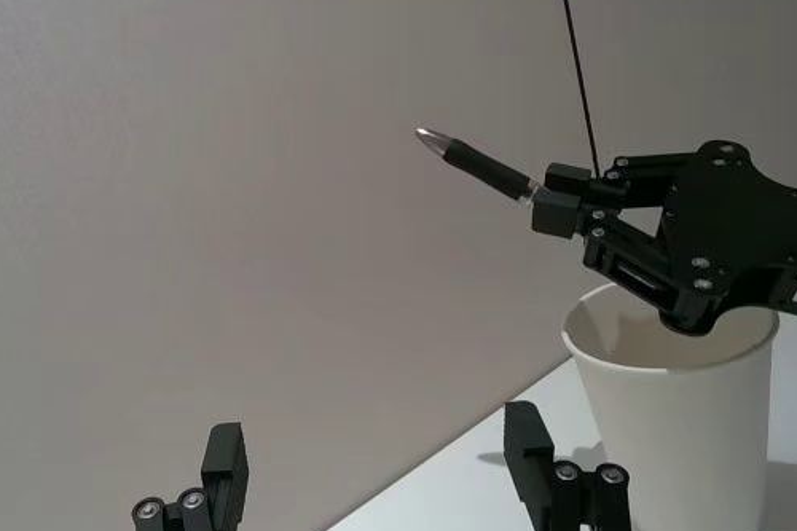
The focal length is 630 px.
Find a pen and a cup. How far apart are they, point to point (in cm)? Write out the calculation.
Pen: at (466, 158), depth: about 27.5 cm
Cup: at (678, 402), depth: about 25.6 cm
Difference across the image: about 13.2 cm
Depth difference = 27.5 - 25.6 = 1.9 cm
Distance = sqrt(difference across the image^2 + depth difference^2) = sqrt(13.2^2 + 1.9^2) = 13.3 cm
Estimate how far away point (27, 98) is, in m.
0.28
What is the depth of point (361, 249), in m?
0.37
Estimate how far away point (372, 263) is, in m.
0.38
